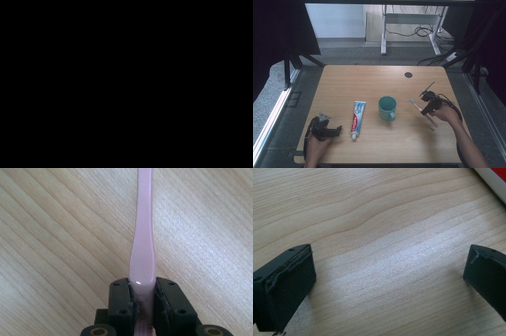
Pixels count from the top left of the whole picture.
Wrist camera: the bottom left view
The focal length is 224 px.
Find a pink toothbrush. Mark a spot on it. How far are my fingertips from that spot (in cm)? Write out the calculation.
Where the fingertips would meet: pixel (140, 296), depth: about 11.2 cm
Pink toothbrush: pixel (143, 253), depth: about 9.6 cm
Ahead = object depth - fingertip depth = 9.6 - 11.2 = -1.6 cm
Right of the fingertips: about 0.0 cm
Down from the fingertips: about -1.9 cm
Distance = sqrt(ahead^2 + right^2 + down^2) = sqrt((-1.6)^2 + 0.0^2 + (-1.9)^2) = 2.5 cm
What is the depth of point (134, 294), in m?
0.096
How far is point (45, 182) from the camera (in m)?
0.149
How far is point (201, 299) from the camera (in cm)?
14.7
